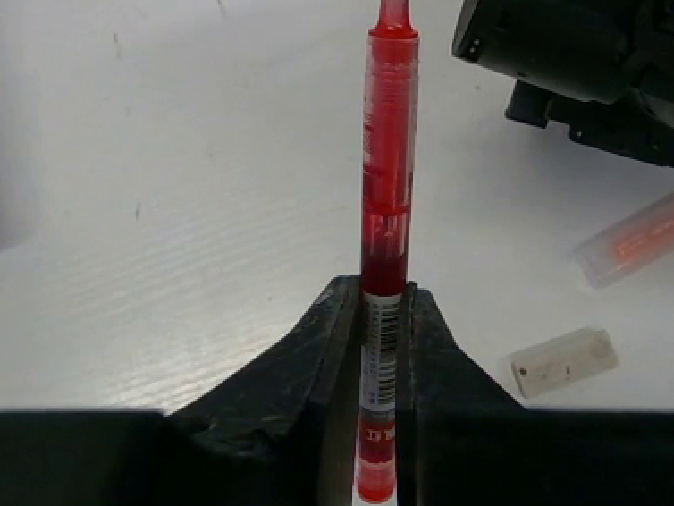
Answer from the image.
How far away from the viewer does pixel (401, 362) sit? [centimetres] 10.1 centimetres.
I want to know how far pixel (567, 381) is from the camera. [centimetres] 36.4 centimetres.
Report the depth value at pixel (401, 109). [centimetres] 12.4 centimetres.
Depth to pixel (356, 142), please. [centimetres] 40.1 centimetres.
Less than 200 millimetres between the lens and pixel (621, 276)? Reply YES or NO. NO.
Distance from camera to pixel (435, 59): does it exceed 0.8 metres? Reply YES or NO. NO.
